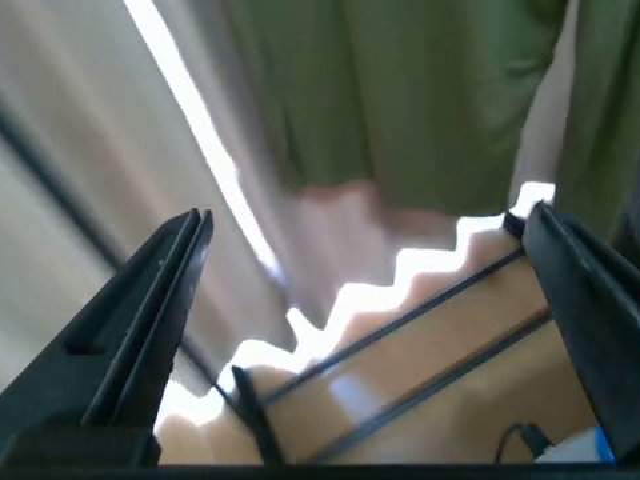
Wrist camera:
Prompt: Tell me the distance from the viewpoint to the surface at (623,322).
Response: 4.2 in

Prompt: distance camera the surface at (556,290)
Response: 5.5 in

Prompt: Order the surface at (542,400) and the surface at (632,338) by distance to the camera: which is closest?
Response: The surface at (632,338)

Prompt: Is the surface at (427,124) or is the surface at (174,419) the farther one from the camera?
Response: The surface at (174,419)

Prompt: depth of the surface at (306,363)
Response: 36.4 in

